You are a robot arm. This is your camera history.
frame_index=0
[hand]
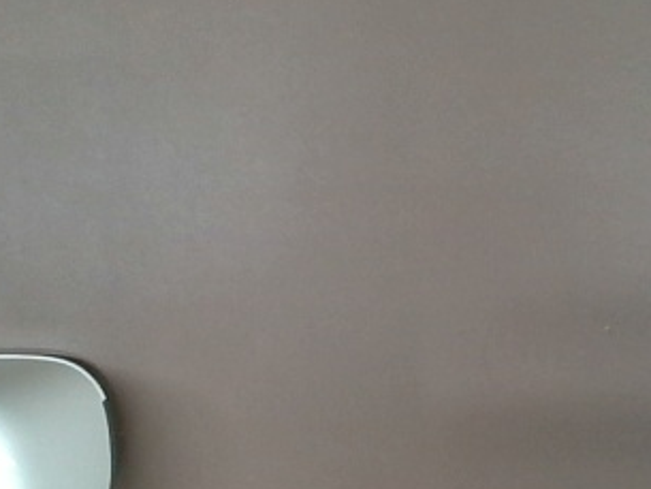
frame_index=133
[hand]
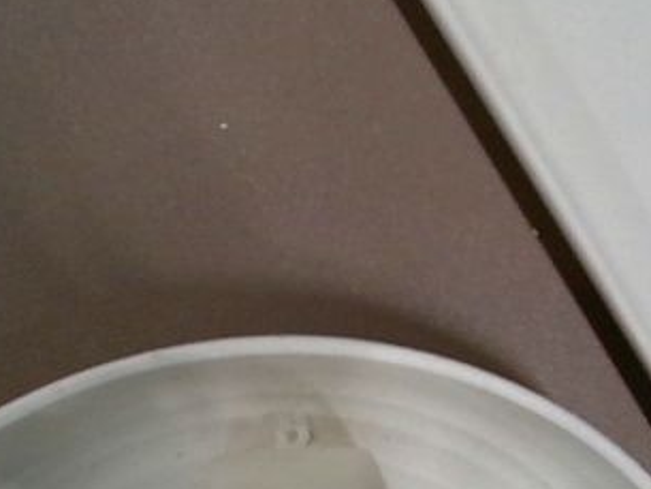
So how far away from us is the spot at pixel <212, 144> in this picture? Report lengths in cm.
~16.2 cm.

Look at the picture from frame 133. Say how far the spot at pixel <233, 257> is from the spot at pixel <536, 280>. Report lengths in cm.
~6.2 cm.

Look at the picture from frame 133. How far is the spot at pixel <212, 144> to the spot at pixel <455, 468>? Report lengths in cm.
~8.0 cm.

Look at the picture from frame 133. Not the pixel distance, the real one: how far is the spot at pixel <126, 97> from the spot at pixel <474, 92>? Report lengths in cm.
~6.7 cm.

